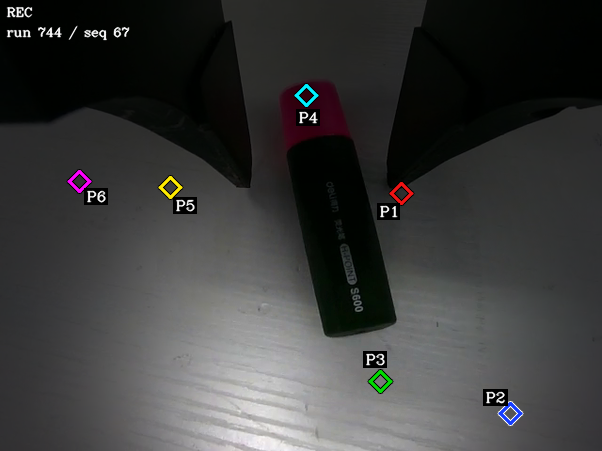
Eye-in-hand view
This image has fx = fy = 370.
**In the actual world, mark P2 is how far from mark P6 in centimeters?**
Roughly 18.9 centimetres.

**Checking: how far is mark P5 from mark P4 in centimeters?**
7.0 centimetres

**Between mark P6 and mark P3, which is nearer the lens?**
Mark P3.

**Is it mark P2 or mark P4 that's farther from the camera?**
Mark P4 is farther.

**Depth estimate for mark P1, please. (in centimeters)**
Looks like 14.8 centimetres.

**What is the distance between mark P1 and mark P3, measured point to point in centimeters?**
Looks like 7.1 centimetres.

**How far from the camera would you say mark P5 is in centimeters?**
Somewhere near 15.9 centimetres.

